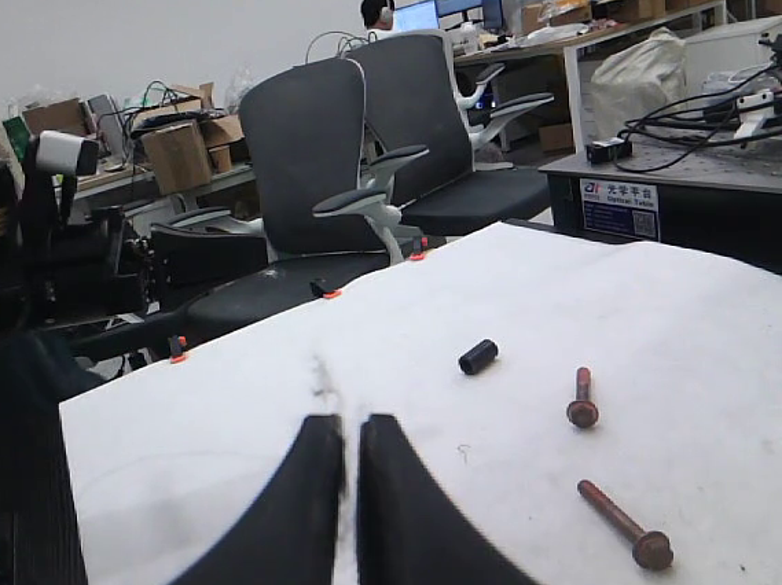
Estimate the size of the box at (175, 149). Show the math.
Actual span ≈ 20.7 cm
Endpoints: (168, 128), (188, 188)
Span in the image = √((188 - 168)² + (188 - 128)²) = 63 px
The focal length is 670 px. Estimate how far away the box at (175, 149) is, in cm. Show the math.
Distance from the camera = focal length × actual span / span in the image = 670 × 20.7 / 63 = 220.1 cm
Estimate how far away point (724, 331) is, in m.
0.528
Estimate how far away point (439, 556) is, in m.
0.075
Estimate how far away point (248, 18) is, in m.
3.688
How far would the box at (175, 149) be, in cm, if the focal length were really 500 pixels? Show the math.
Distance from the camera = focal length × actual span / span in the image = 500 × 20.7 / 63 = 164.3 cm
